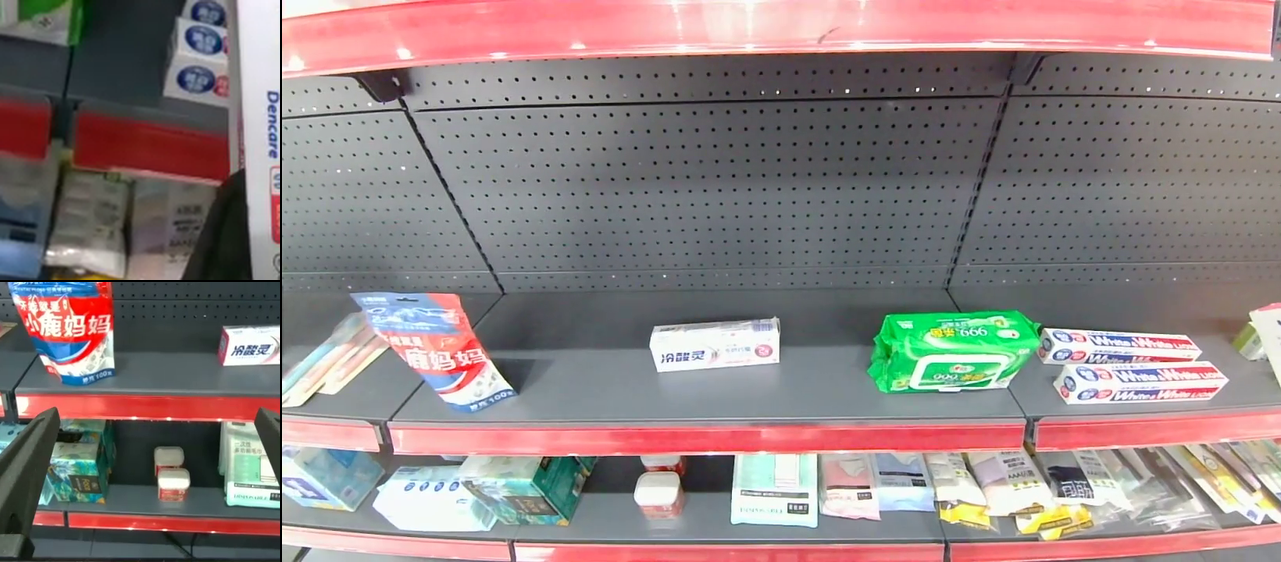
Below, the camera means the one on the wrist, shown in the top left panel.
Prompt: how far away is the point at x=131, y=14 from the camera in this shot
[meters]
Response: 0.470 m or so.

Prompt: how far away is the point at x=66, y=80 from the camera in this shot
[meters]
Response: 0.418 m or so.

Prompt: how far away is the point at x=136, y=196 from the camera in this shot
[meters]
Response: 0.828 m or so.

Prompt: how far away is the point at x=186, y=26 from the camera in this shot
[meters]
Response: 0.405 m or so.

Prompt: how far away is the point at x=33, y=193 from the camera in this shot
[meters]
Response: 0.794 m or so.

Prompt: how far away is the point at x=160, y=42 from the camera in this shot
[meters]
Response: 0.457 m or so.

